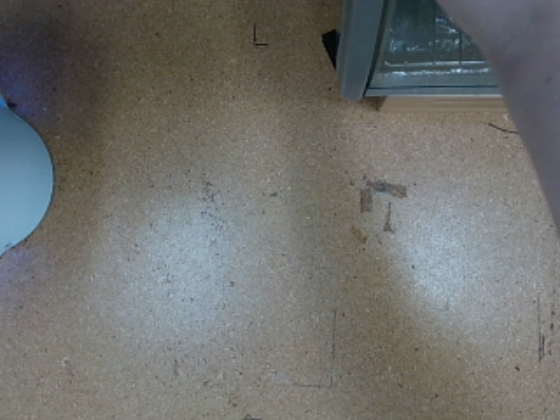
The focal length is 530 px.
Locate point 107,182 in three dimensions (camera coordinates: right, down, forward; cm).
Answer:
(-17.7, -2.4, 52.6)

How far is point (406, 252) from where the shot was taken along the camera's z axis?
51.4 cm

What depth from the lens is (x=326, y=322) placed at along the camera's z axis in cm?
51.5

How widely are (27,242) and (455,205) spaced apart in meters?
0.417

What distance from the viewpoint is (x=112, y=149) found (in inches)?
20.73

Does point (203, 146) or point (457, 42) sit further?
point (203, 146)

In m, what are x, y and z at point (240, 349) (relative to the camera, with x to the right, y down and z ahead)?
(-0.046, 0.136, 0.518)

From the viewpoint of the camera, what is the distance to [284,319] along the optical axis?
51.7 cm

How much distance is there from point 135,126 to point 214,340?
222 mm

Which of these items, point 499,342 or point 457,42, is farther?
point 499,342

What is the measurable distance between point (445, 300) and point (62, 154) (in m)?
0.397

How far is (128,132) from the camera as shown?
526 mm

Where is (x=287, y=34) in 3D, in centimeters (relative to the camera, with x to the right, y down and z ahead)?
(0.0, -16.9, 52.3)

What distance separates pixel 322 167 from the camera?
0.519 metres

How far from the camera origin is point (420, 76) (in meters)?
0.431

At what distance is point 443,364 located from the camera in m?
0.511

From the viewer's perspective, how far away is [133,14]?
52.9 cm

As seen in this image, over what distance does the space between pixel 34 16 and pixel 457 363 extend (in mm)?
532

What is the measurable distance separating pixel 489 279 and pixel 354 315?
132mm

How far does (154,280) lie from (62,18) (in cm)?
27.4

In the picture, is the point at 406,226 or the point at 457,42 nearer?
the point at 457,42
